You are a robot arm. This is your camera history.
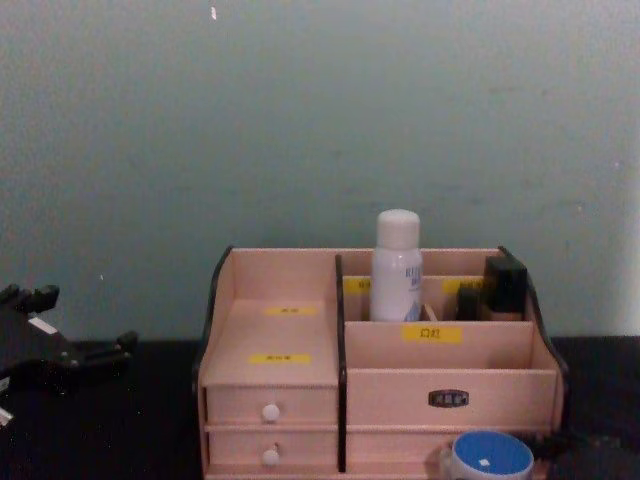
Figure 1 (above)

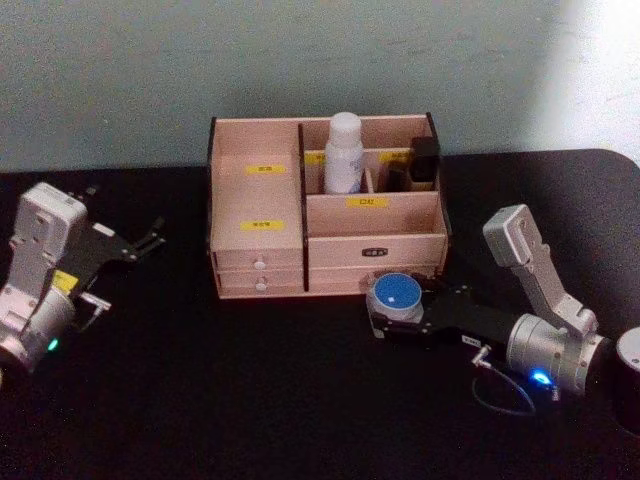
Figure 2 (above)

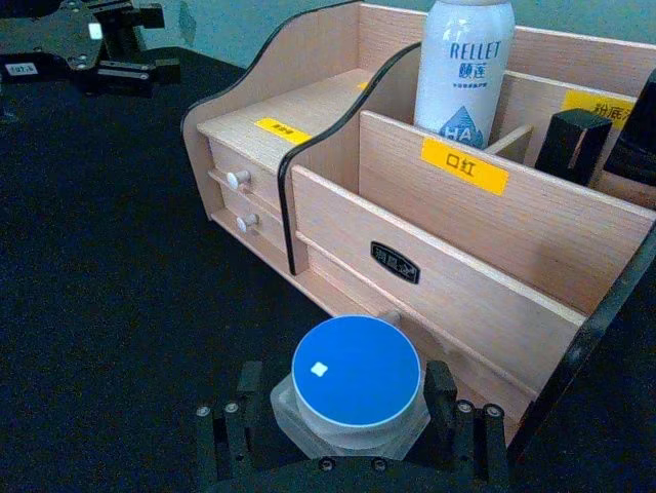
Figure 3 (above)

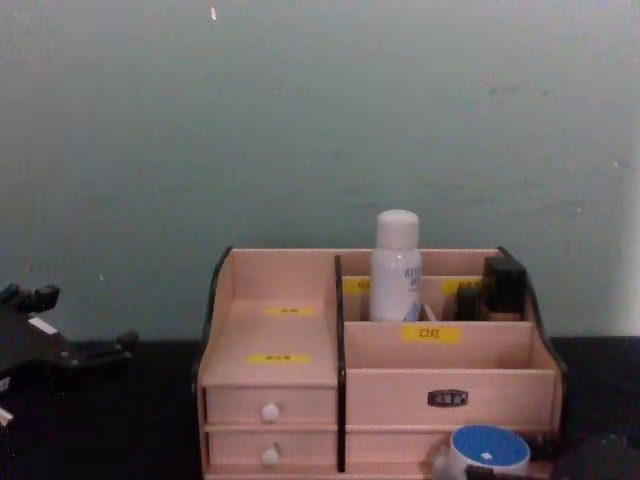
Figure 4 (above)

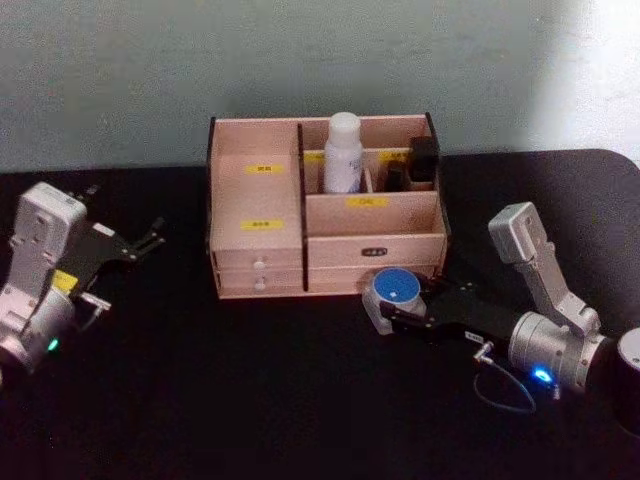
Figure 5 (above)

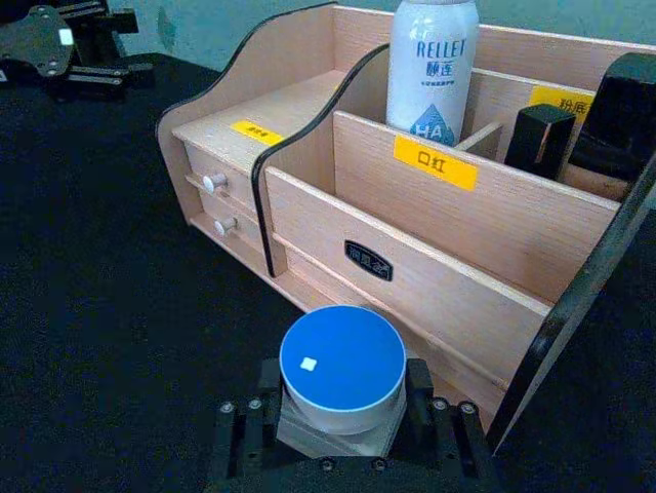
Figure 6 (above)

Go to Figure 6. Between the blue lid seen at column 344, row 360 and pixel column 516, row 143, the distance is 14cm.
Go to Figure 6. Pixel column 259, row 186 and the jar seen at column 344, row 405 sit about 14cm from each other.
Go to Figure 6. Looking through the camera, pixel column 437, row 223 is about 23cm away.
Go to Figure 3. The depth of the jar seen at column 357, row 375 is 17cm.
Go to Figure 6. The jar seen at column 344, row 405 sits 14cm from the camera.
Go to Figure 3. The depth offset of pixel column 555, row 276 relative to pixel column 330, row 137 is -4cm.
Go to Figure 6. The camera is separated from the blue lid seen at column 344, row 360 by 15cm.
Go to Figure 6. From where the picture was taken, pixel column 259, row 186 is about 23cm away.
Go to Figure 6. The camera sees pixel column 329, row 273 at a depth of 23cm.
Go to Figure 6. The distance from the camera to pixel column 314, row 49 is 35cm.
